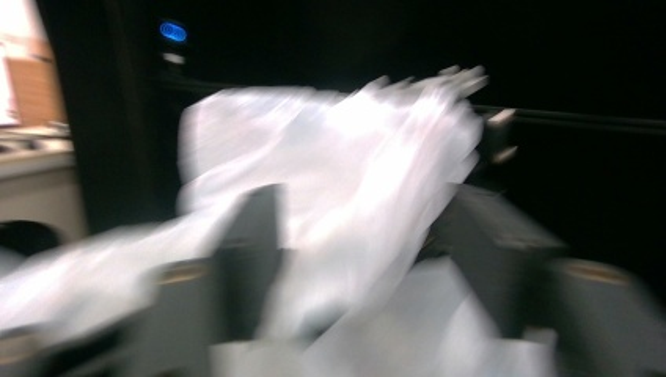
> Has the point at column 74, row 47 got more than 0.9 m of space between it and the camera?
yes
> Has the point at column 558, row 51 got more than 0.4 m of space between it and the camera?
yes
> Has the point at column 82, row 187 got more than 0.6 m of space between it and the camera?
yes
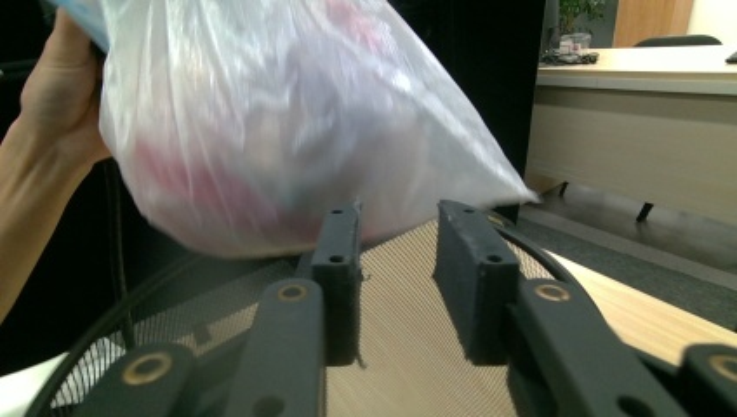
> Has the bag @ column 277, row 131 got more than 0.23 m of space between it and the camera?
no
> Has the point at column 689, row 42 got more than 3 m of space between it and the camera?
no
> Has the point at column 492, row 297 got more than 0.13 m of space between it and the camera?
no
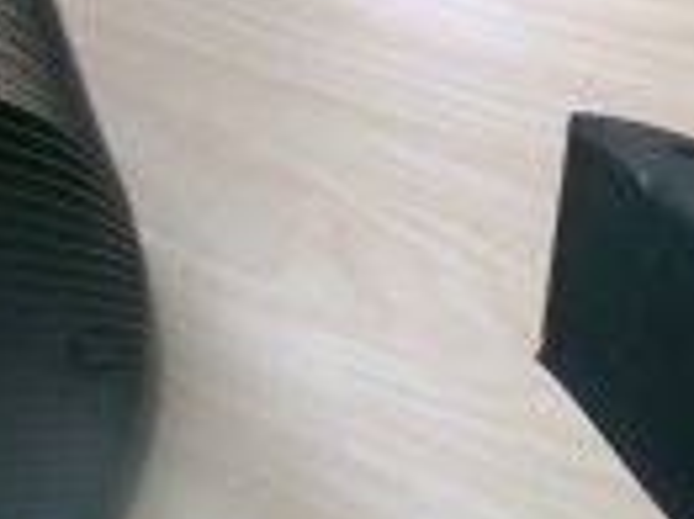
> Has the point at column 654, row 34 got more than 0.49 m of space between it and the camera?
no
> Has the point at column 55, row 399 got more than 0.4 m of space between it and the camera?
no
> Has the point at column 495, row 415 got more than 0.4 m of space between it and the camera?
no
